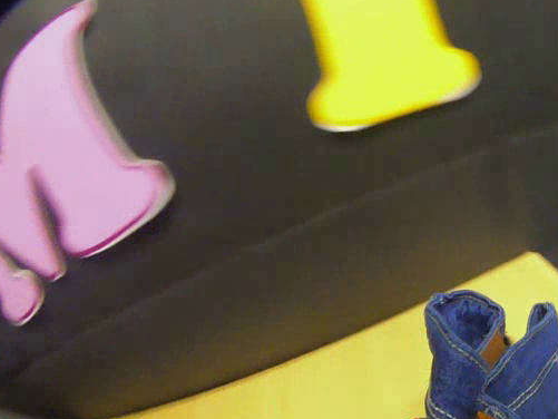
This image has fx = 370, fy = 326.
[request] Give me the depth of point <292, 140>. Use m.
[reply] The camera is 0.353 m from point <292, 140>.
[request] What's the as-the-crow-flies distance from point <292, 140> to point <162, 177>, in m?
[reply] About 0.144 m, straight-line.
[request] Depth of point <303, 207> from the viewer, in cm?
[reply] The camera is 39.0 cm from point <303, 207>.
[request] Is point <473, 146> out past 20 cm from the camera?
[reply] yep
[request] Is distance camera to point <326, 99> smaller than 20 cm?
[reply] nope
